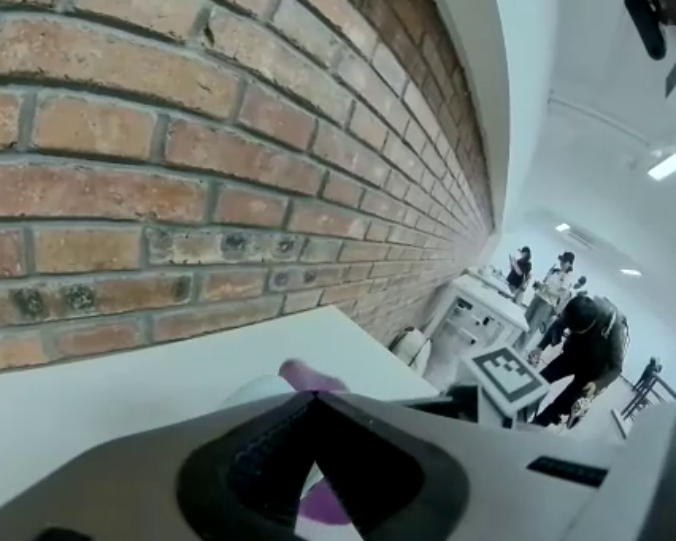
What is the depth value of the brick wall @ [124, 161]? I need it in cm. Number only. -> 16
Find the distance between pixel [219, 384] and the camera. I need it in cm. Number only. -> 28
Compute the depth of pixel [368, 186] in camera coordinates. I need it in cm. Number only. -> 48
